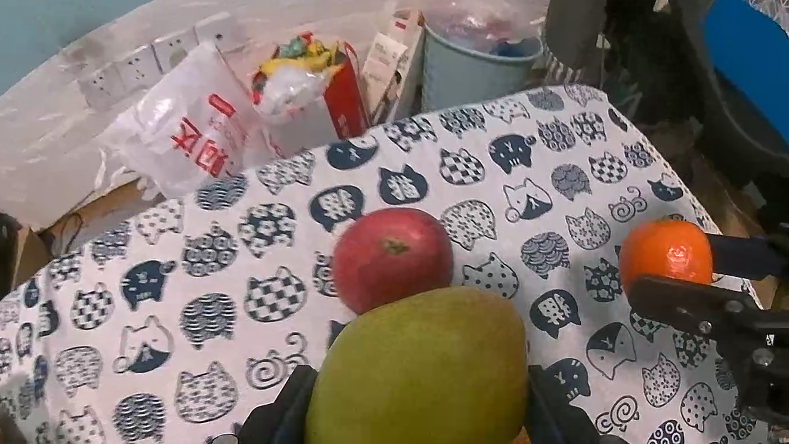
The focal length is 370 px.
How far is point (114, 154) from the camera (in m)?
0.454
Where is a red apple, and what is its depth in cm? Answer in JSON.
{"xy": [389, 256], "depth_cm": 18.7}
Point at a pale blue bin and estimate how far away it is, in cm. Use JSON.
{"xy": [459, 75], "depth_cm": 59.7}
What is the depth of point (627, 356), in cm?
23.0
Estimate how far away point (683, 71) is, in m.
0.268
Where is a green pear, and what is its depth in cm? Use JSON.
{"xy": [419, 395], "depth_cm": 8.1}
